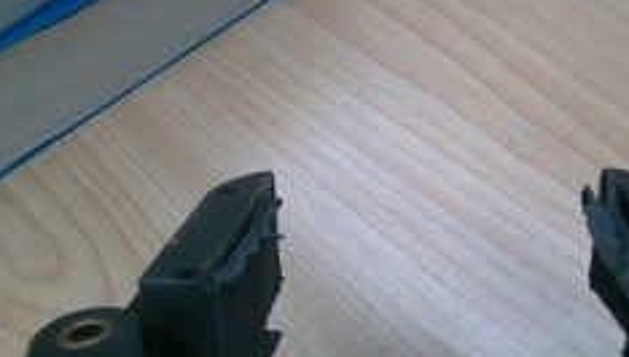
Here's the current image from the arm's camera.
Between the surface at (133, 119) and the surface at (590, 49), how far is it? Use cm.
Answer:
14.0 cm
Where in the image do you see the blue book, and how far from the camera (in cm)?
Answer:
(92, 49), 14.2 cm
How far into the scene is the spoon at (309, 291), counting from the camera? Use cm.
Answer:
Not found
